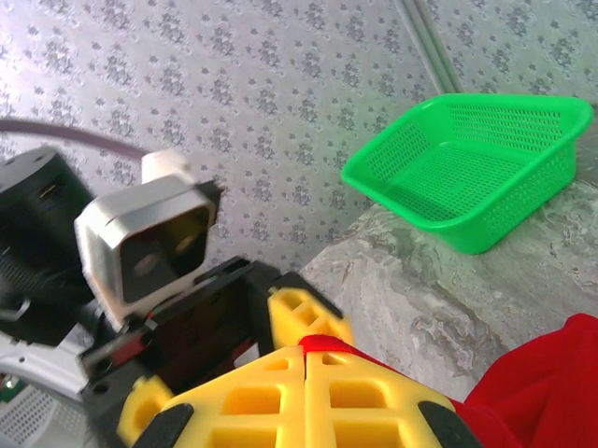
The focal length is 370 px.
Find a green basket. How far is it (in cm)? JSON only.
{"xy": [465, 165], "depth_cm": 66.2}
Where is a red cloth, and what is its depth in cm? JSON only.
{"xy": [534, 400], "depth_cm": 29.2}
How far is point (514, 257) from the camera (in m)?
0.466
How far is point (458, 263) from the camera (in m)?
0.515
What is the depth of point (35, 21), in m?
0.556
